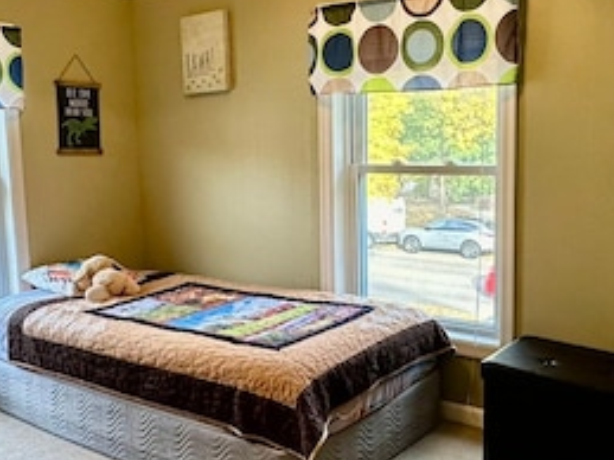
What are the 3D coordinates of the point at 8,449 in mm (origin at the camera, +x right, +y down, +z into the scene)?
(-1309, 958, 3139)

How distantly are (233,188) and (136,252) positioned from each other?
939 millimetres

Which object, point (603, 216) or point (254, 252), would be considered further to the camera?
point (254, 252)

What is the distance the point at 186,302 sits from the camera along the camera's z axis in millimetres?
3527

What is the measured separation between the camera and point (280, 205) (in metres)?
3.87

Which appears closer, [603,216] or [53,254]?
[603,216]

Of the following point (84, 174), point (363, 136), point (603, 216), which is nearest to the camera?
point (603, 216)

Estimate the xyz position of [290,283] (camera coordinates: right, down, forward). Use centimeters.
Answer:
(-9, 29, 390)

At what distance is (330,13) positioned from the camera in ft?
11.3

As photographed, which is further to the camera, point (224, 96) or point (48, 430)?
point (224, 96)

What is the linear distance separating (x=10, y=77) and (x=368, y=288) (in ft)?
7.22

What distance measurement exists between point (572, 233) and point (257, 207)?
173cm

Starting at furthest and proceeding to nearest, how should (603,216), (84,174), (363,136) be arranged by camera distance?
1. (84,174)
2. (363,136)
3. (603,216)

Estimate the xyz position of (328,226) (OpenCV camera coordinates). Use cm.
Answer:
(11, -2, 367)

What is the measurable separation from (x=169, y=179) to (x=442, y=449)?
7.63ft

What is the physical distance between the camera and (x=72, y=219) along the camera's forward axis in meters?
4.19

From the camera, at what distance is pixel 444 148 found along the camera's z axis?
3.32m

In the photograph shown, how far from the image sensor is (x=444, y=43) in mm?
3088

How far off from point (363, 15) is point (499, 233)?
1.19 meters

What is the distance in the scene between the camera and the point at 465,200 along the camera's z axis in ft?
10.8

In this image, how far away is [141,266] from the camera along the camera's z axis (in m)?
4.62

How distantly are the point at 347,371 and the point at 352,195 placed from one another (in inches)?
47.2

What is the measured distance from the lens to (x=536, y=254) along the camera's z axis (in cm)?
303
